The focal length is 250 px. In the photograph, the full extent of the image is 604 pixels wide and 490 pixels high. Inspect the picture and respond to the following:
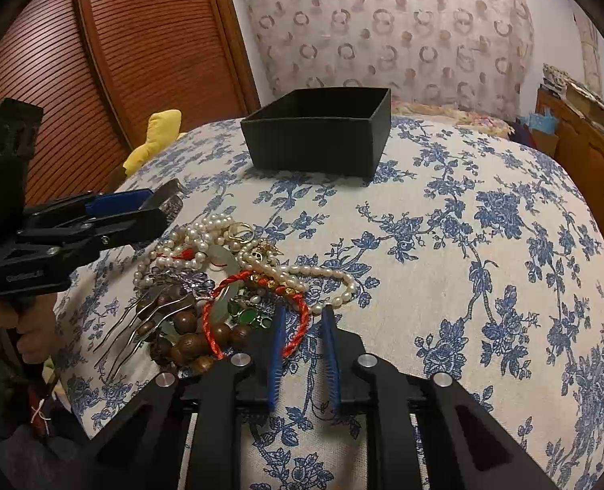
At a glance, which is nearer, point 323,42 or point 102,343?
point 102,343

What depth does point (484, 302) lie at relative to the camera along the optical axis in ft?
0.37

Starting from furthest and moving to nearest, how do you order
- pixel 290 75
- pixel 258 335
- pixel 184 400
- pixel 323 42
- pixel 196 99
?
pixel 290 75
pixel 323 42
pixel 196 99
pixel 258 335
pixel 184 400

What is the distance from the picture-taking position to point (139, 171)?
0.37 m

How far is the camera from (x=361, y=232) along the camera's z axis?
0.17 m

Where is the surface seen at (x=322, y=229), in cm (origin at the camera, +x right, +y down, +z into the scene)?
(1.4, -1.1, 17.7)

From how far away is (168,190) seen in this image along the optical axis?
162mm

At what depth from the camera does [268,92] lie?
2033 millimetres

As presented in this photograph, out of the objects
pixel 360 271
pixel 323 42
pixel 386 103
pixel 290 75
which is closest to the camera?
pixel 360 271

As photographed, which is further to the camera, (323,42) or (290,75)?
(290,75)

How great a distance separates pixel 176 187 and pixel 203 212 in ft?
0.21

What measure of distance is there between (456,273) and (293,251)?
10.9 cm

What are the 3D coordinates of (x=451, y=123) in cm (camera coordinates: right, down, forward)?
(69.8, -57.8, 89.5)

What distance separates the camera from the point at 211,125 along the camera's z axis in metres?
0.44

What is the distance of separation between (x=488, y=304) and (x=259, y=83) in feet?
8.06

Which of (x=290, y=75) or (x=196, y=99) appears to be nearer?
(x=196, y=99)

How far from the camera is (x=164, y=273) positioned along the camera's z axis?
0.506ft

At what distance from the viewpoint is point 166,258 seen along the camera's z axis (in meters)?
0.16

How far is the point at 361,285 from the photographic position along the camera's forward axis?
5.52 inches

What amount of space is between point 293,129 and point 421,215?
13.0 centimetres

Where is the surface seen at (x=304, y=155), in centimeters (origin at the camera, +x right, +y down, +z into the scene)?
(0.2, -8.4, 22.0)

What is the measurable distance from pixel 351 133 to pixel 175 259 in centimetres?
17.1

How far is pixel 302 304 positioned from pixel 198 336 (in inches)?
2.30
